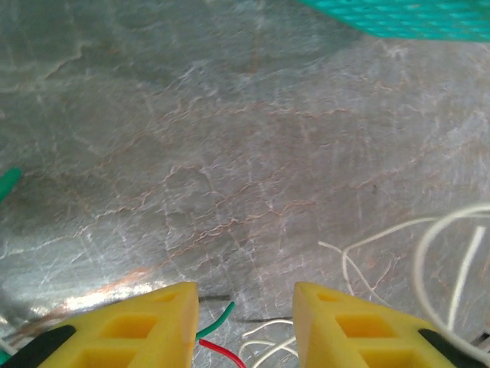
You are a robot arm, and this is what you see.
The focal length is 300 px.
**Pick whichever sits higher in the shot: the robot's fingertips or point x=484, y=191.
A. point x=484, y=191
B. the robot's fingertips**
A

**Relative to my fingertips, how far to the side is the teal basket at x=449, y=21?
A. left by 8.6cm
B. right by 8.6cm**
B

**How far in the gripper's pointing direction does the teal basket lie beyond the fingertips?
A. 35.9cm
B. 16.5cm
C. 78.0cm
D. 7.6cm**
D

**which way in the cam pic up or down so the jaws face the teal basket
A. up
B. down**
A

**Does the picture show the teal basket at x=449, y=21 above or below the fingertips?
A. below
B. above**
B

